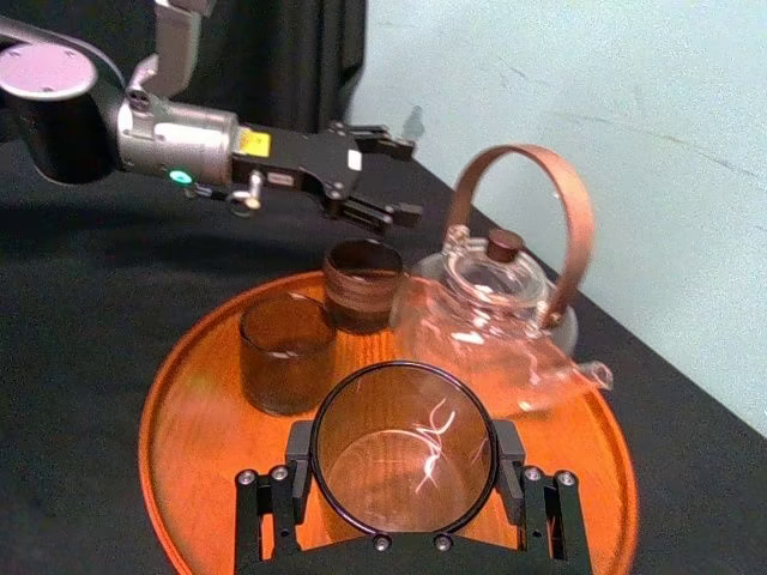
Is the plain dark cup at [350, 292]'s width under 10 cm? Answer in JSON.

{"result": true}

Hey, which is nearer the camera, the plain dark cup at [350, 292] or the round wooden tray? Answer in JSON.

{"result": "round wooden tray"}

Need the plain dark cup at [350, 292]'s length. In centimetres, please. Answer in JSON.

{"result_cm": 8.7}

